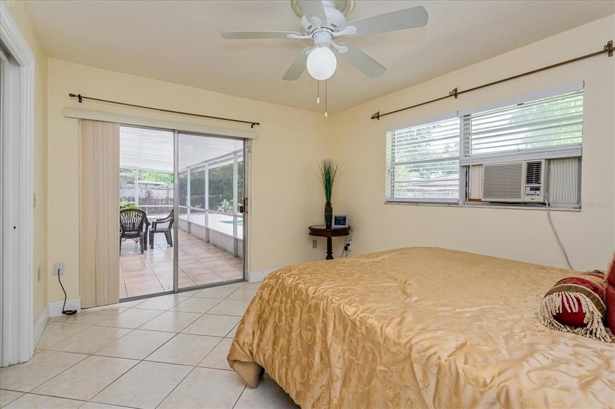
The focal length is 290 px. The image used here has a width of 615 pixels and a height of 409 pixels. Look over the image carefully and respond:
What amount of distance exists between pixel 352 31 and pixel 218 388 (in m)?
2.25

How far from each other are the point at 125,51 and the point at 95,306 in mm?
2465

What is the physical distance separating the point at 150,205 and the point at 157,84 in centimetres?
134

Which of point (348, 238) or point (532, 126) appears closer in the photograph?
point (532, 126)

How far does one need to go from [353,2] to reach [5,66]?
7.46 ft

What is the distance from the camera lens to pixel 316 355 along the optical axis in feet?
4.15

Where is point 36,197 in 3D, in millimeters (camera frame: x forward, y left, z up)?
(2234, 2079, 58)

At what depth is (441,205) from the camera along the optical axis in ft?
9.96

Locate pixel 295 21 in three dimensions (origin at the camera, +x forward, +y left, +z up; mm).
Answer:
(2086, 84, 1309)

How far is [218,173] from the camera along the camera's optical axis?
3734 mm

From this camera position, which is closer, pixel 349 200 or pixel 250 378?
pixel 250 378

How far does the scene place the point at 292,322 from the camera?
1469 mm

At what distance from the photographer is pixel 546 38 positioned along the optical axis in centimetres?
228

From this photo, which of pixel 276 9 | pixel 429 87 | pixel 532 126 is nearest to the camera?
pixel 276 9

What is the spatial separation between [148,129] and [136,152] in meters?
0.29

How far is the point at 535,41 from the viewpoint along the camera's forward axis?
7.64 ft

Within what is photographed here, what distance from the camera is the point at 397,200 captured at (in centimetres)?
351

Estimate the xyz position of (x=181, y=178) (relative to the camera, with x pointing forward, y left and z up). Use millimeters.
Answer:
(3459, 1500, 310)

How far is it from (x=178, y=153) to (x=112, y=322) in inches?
73.7

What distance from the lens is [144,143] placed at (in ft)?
10.7

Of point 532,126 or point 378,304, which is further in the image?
point 532,126

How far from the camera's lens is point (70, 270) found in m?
2.82

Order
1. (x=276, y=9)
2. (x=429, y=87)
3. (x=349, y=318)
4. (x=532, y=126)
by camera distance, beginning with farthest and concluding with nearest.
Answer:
(x=429, y=87) → (x=532, y=126) → (x=276, y=9) → (x=349, y=318)
